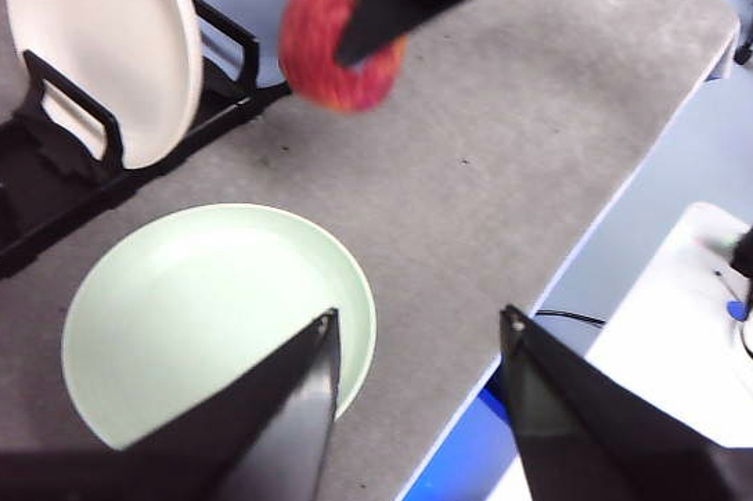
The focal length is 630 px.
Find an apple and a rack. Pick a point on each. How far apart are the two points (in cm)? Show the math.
Apple: pixel (320, 6), depth: about 36.6 cm
Rack: pixel (38, 183), depth: about 48.8 cm
Gap across the image: about 25.8 cm
Depth gap = 48.8 - 36.6 = 12.2 cm
Straight-line distance = sqrt(gap across the image^2 + depth gap^2) = sqrt(25.8^2 + 12.2^2) = 28.5 cm
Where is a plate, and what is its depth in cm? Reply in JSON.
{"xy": [206, 289], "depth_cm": 45.9}
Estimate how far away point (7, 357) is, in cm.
41.2
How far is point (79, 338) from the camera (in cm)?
40.9
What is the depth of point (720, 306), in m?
0.537
